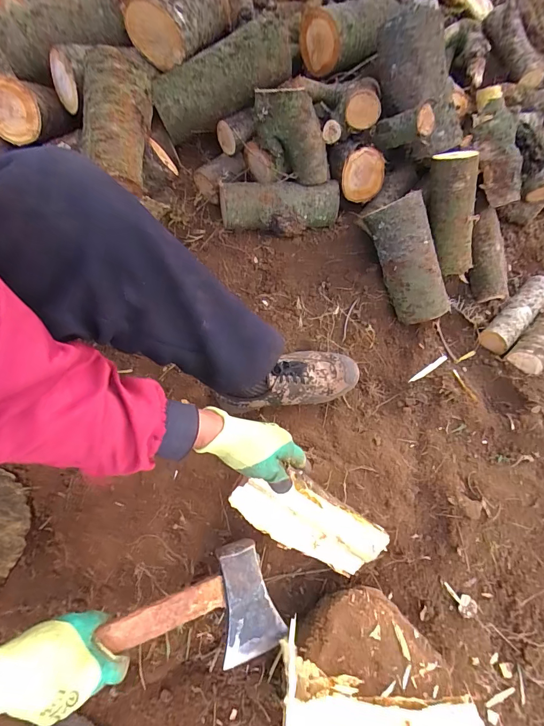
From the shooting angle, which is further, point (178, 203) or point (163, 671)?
point (178, 203)

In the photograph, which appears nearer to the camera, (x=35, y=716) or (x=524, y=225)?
(x=35, y=716)

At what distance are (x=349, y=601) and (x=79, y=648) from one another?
0.357 meters

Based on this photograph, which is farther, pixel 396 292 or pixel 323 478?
pixel 396 292

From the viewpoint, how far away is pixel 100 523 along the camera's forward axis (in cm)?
59.0

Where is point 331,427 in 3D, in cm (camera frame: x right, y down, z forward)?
(11.2, 12.3, 69.0)

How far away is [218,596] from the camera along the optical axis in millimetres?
502

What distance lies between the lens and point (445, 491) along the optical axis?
634 millimetres

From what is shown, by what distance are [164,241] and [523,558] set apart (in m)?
0.812

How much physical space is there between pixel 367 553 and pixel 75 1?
1147 millimetres

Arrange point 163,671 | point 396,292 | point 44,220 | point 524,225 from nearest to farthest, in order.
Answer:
point 44,220 → point 163,671 → point 396,292 → point 524,225

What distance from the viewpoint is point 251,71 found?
28.87 inches

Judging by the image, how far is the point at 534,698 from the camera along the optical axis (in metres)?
0.611

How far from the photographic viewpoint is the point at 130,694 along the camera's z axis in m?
0.590

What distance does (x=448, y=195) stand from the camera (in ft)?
2.428

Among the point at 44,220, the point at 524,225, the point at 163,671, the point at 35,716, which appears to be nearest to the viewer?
the point at 44,220

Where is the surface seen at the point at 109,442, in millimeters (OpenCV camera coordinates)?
(-165, 81, 369)

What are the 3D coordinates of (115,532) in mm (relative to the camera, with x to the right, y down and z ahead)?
(-253, 273, 586)

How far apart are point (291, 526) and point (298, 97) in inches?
29.78

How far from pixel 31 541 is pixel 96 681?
30.6cm

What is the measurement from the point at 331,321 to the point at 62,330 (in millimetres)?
563

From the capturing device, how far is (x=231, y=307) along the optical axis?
17.81 inches

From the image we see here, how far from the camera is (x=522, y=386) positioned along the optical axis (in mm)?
721
